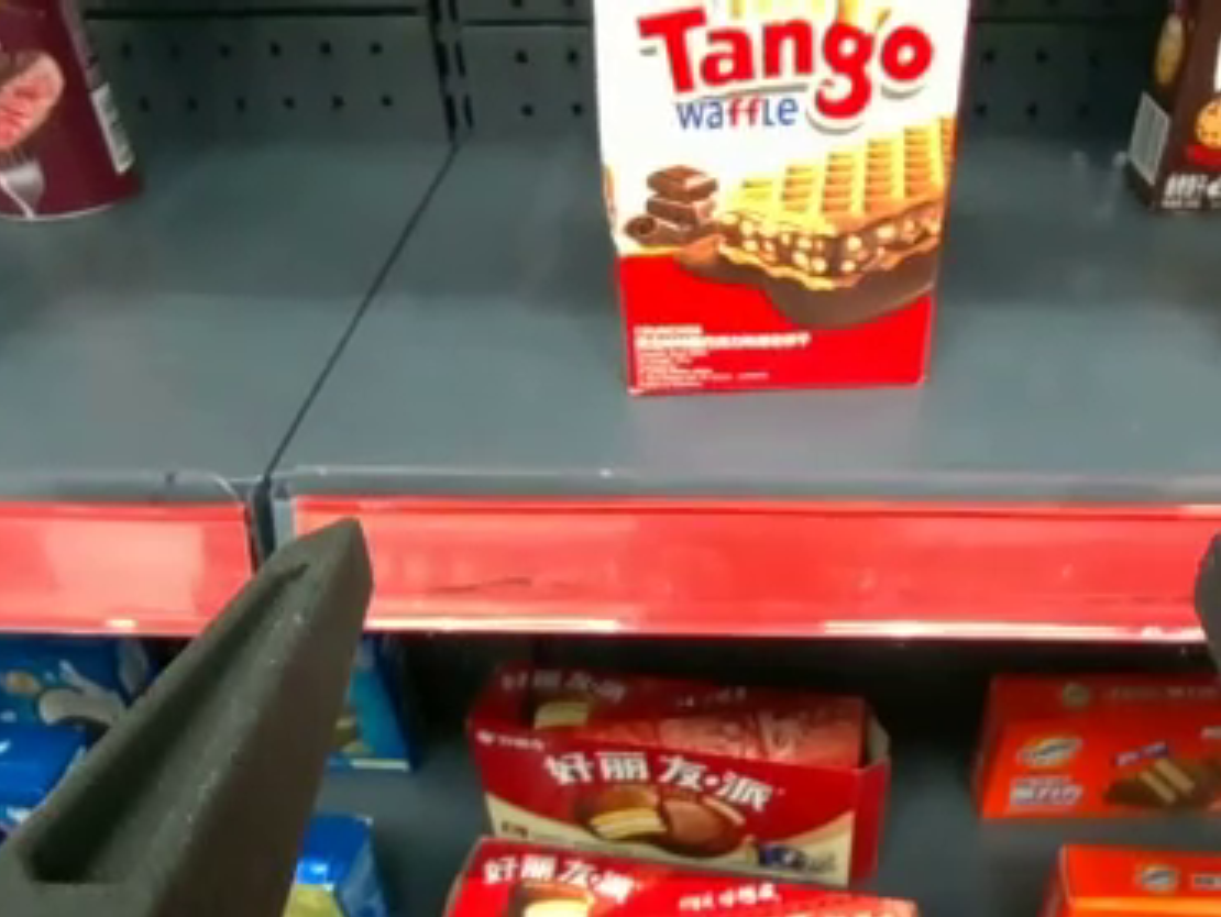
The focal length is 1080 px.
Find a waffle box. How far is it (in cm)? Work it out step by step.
Location: (780, 100)
Endpoints: (605, 197), (945, 197)
Span in pixels = 945 - 605 = 340 px
True span ≈ 10.8 cm
Distance from the camera = focal length × true span / span in pixels = 1080 × 10.8 / 340 = 34.3 cm
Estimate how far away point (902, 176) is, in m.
0.338
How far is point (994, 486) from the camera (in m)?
0.329
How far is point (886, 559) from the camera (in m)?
0.326
